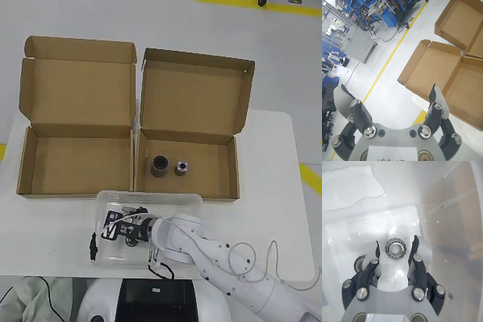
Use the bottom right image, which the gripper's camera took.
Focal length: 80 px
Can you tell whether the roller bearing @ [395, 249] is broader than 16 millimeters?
yes

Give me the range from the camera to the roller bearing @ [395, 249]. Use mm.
approximately 134 millimeters

